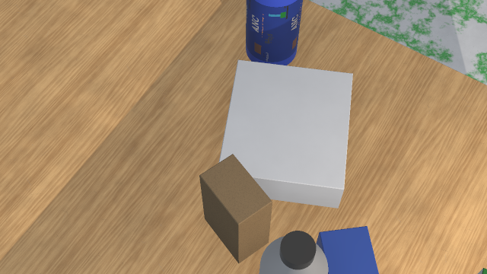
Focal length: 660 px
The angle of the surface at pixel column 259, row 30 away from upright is 0°.
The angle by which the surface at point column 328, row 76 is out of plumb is 90°.
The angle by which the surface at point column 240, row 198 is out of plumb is 90°.
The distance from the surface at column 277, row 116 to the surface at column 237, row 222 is 171 millimeters.
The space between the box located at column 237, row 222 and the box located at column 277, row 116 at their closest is 6 millimeters.
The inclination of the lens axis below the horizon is 60°.
